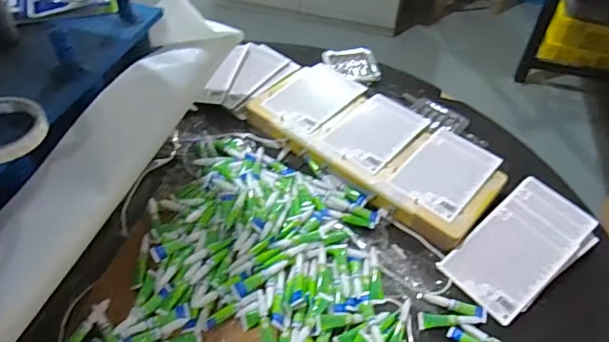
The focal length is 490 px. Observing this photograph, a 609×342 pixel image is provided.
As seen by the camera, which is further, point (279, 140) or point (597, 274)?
point (279, 140)

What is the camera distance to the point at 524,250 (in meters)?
0.684

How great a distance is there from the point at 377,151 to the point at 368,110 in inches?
3.99

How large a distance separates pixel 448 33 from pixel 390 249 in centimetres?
214.8

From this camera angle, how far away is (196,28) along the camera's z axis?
2.350 feet

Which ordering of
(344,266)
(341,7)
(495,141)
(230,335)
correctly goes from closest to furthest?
1. (230,335)
2. (344,266)
3. (495,141)
4. (341,7)

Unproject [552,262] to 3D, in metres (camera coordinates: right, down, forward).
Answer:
(0.342, 0.126, 0.671)

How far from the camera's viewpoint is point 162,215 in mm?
707

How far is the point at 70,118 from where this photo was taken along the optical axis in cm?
55.8

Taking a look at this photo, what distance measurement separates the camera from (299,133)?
0.812 meters

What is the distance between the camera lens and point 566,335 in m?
0.636

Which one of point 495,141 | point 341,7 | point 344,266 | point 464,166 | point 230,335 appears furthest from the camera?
point 341,7

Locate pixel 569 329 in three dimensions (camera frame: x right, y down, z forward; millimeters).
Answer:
(349, 209, 642)

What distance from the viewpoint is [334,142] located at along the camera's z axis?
80.2 centimetres

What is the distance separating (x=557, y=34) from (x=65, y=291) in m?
2.475

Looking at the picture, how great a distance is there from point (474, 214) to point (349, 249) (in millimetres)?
191

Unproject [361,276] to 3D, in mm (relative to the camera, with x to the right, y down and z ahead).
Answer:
(77, 143, 661)

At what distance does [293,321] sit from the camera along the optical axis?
0.610m

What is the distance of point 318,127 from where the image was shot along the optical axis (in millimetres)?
825

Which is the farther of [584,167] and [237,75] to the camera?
[584,167]

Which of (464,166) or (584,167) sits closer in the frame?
(464,166)

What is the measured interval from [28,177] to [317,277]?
363 millimetres

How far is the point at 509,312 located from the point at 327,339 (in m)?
0.246
